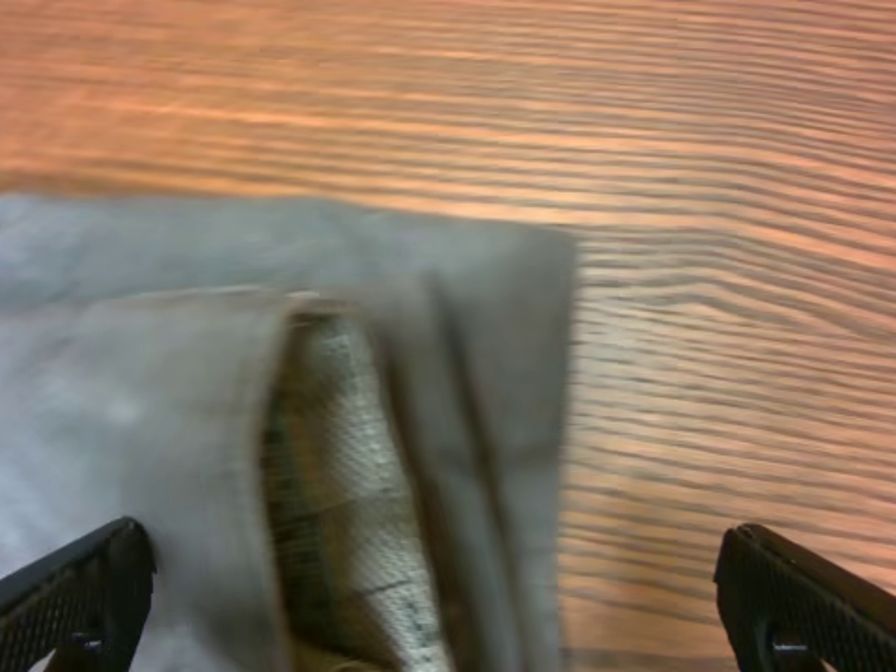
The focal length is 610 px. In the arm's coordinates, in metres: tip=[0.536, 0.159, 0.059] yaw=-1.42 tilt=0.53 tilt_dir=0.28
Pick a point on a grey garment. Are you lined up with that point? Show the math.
Grey garment: at (458, 282)
Where the gripper would land: (451, 491)
Error right in the image ≈ 0.001 m
Error up in the image ≈ 0.055 m
Image right, in the arm's axes = (cos(yaw), sin(yaw)) = (cos(-1.42), sin(-1.42)) = (0.150, -0.989)
Image up, in the arm's axes = (-sin(yaw), cos(yaw)) = (0.989, 0.150)
Move = error right × image right + error up × image up = 0.001 × (0.150, -0.989) + 0.055 × (0.989, 0.150) = (0.055, 0.007) m
New position = tip + move = (0.536, 0.159) + (0.055, 0.007) = (0.591, 0.166) m
Distance to move = √(0.055² + 0.007²) = 0.055 m
Lined up (within 0.02 m)? 0.055 ≥ 0.02, so no
